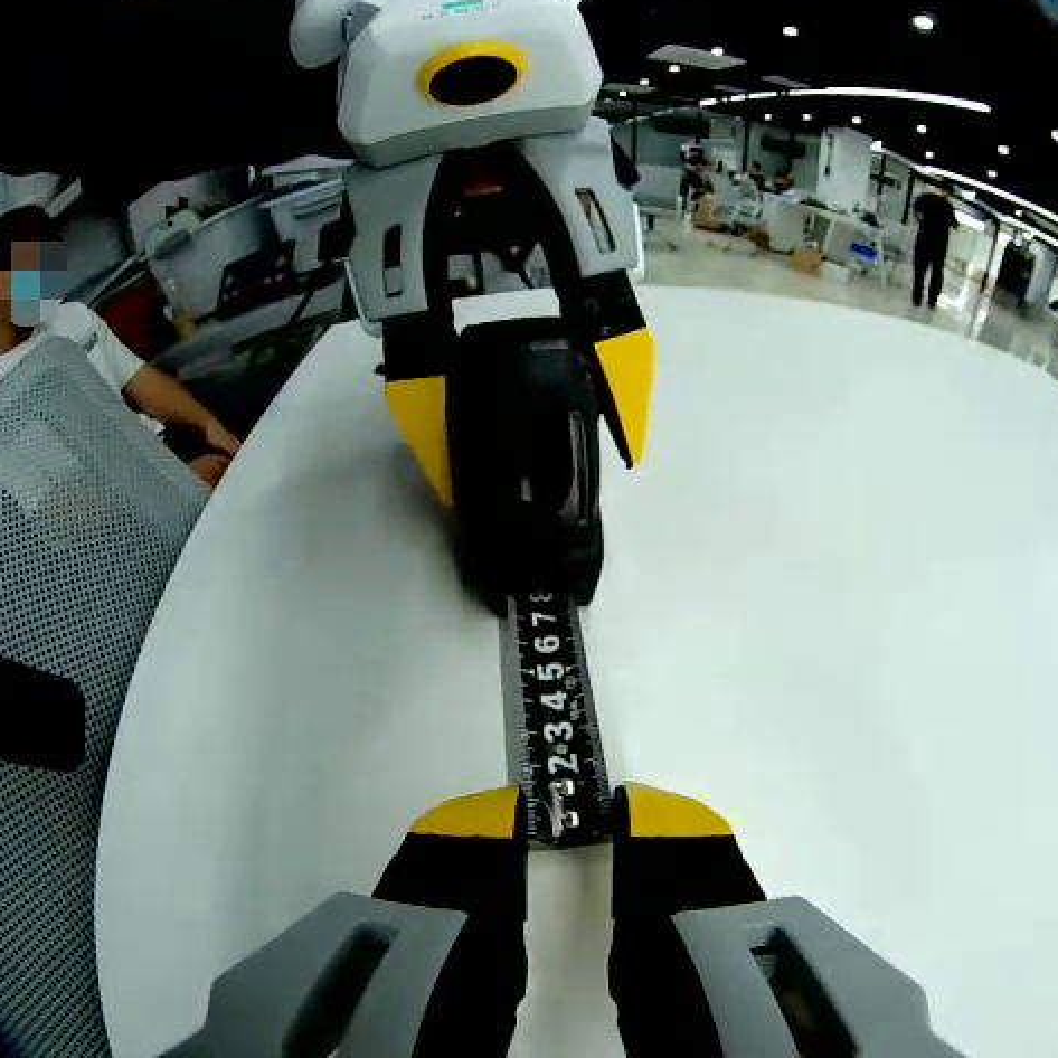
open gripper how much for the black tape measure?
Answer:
24 mm
